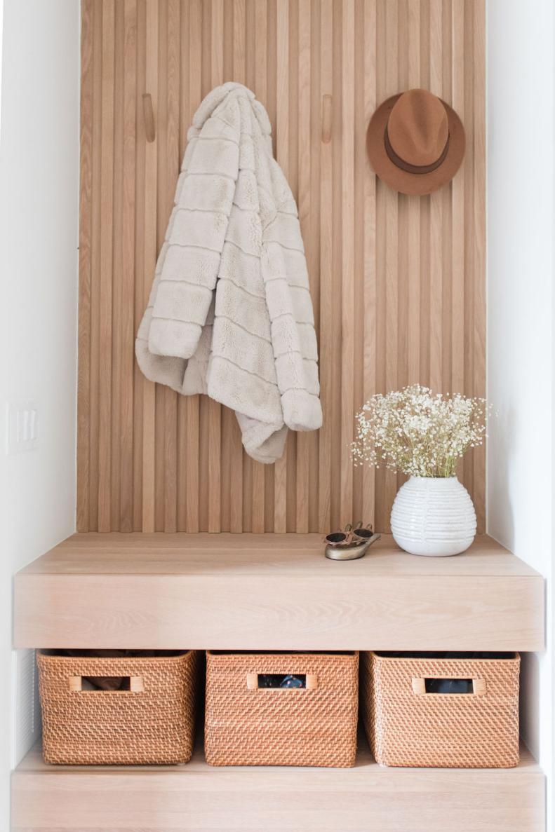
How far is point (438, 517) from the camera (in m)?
1.69
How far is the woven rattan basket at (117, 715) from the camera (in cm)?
154.6
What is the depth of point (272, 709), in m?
1.55
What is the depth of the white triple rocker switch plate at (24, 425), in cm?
158.8
